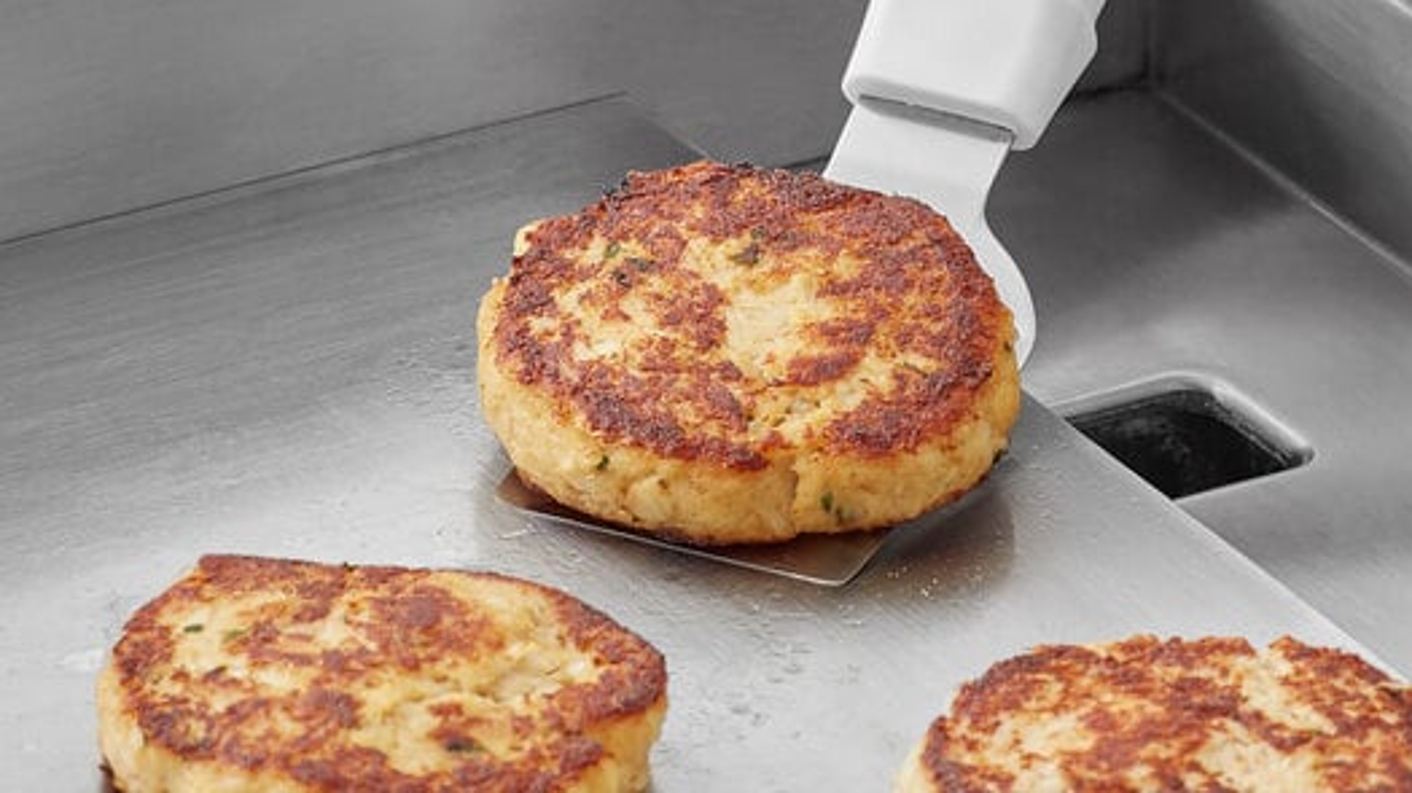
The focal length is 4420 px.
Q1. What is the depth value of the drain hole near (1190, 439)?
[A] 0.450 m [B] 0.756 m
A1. [B] 0.756 m

